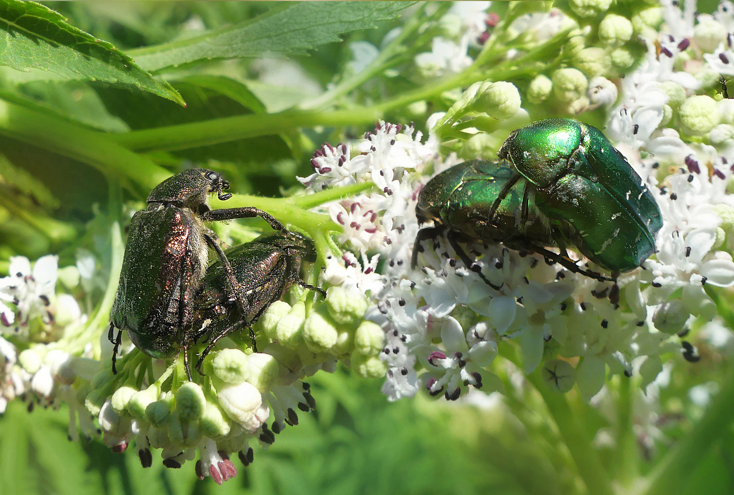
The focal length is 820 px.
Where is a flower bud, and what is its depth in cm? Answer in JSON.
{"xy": [243, 405], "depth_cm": 7.3}
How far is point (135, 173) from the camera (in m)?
0.09
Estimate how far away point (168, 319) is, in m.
0.07
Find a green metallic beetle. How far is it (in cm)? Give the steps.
Location: (171, 261)
Endpoints: (115, 371), (211, 170)
Size in the image = √((211 - 115)² + (371 - 170)²) = 223 px
Physical size ≈ 2.1 cm
Depth = focal length · physical size / size in the image = 820 · 2.1 / 223 = 7.7 cm
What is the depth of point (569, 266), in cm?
7.8
